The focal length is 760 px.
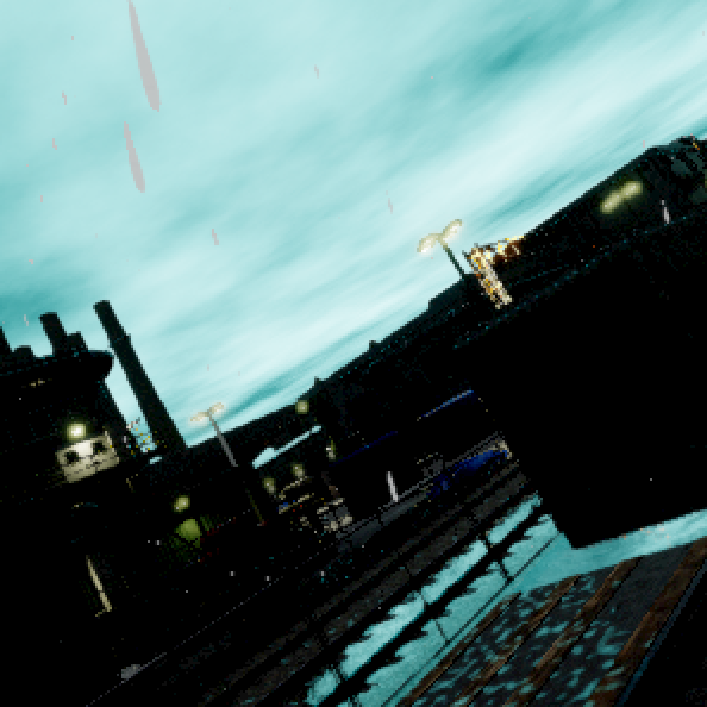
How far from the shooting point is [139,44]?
1157 mm

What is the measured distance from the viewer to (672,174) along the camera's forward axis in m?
81.6

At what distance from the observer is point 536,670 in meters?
5.26

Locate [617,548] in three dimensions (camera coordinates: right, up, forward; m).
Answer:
(4.24, -3.17, 13.51)

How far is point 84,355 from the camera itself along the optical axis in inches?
1489

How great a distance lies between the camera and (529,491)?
20.5 meters

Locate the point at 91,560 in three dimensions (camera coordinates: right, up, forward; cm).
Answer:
(-946, -734, 2666)

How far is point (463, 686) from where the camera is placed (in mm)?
5674

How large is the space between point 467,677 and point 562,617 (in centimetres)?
85

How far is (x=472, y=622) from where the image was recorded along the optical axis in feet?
40.1

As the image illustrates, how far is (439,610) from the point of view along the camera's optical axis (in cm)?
1323

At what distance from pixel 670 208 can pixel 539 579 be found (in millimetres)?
76901

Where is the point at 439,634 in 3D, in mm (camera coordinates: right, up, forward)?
(1209, -4251, 12222)

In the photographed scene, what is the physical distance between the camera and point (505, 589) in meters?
13.1
